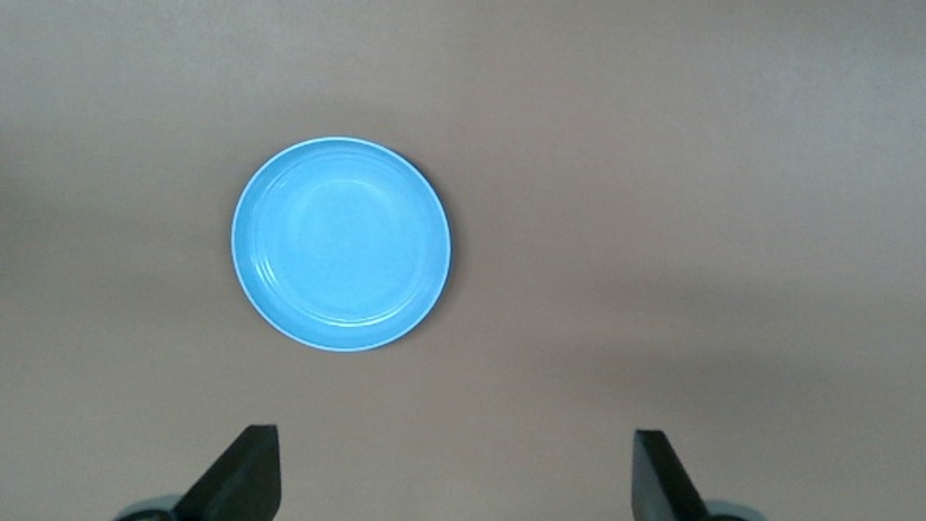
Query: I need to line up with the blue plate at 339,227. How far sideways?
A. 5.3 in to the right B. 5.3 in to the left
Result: B
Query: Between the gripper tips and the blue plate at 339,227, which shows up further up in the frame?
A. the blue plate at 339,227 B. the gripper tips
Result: A
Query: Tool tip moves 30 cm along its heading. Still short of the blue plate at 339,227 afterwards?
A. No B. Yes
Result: B
